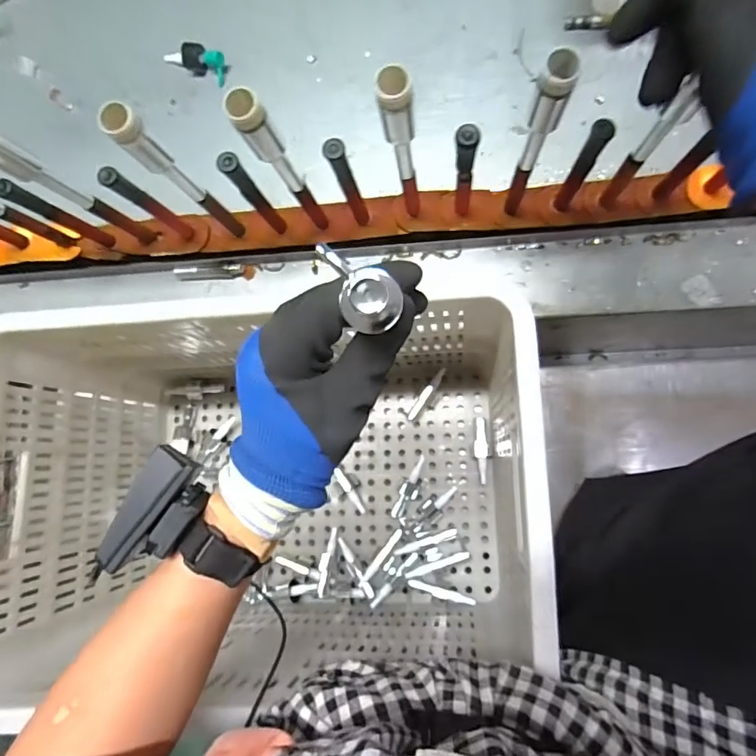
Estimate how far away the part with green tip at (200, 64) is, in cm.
59.5
